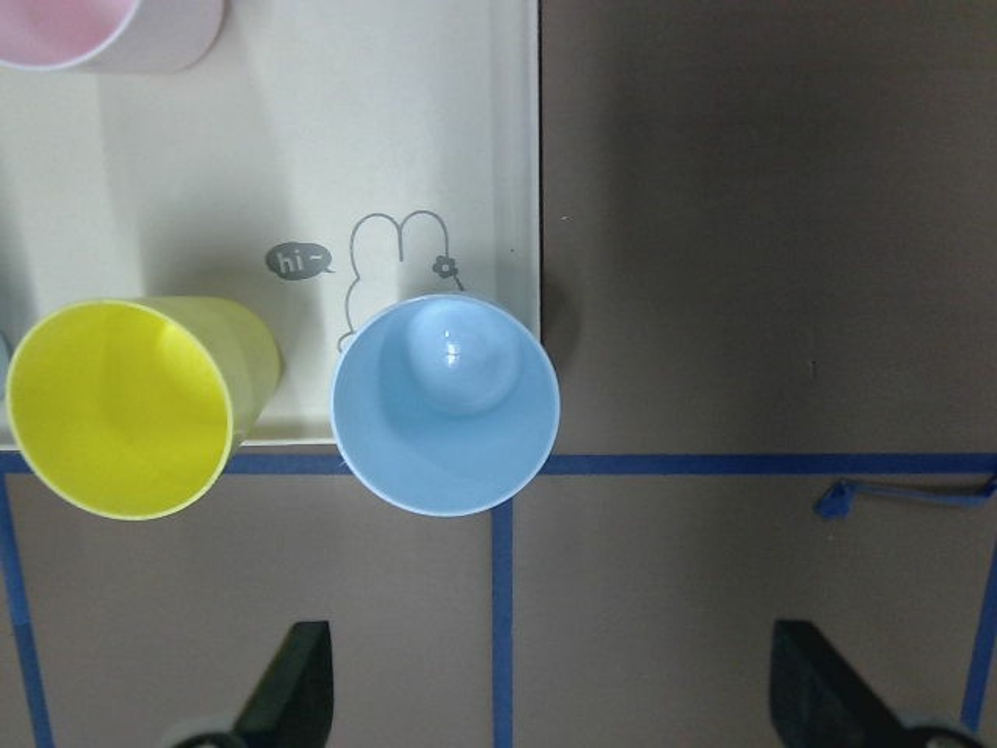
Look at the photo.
How far is the light-blue cup from the tool's pointing line, up or down, in the wrist camera image, in mm?
Answer:
28 mm up
Hey, is the hand aimed at the bunny drawing to within about 40 mm?
Answer:
no
Relative to the TCP, is the light-blue cup off to the right?
Answer:
no
How far does the hand need to go straight ahead to be even with the light-blue cup, in mm?
Answer:
164 mm
